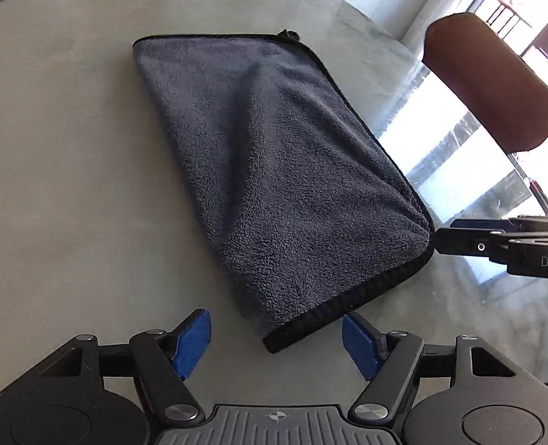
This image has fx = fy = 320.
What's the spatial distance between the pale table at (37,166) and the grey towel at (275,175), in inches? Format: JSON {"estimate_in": 6}
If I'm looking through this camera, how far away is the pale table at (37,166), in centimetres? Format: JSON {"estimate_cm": 16}
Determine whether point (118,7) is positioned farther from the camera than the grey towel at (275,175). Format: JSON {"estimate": true}
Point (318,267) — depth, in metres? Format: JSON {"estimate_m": 0.17}
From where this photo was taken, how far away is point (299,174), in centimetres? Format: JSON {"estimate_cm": 20}
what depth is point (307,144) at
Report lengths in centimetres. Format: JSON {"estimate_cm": 22}
